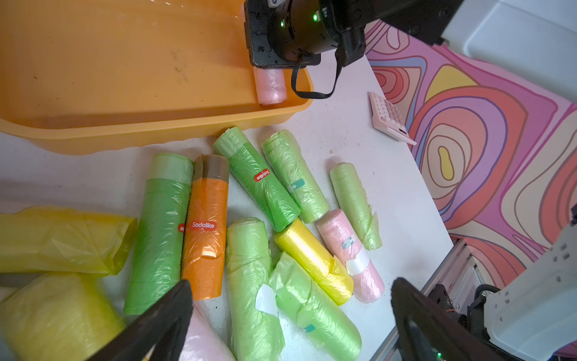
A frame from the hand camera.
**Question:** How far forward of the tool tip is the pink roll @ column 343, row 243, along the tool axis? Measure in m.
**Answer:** 0.167

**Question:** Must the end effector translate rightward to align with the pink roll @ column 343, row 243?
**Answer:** Yes.

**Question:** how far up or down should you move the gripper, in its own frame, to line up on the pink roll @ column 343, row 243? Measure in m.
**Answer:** 0.133 down

